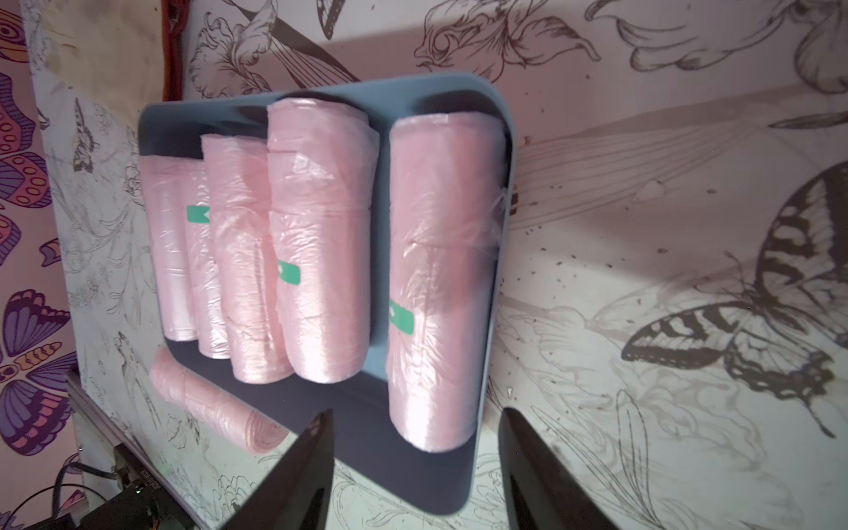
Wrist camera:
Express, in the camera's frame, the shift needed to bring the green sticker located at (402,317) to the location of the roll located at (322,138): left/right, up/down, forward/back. 3.6 centimeters to the left, 7.5 centimeters up, 0.6 centimeters forward
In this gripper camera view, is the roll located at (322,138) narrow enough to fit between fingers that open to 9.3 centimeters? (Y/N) Y
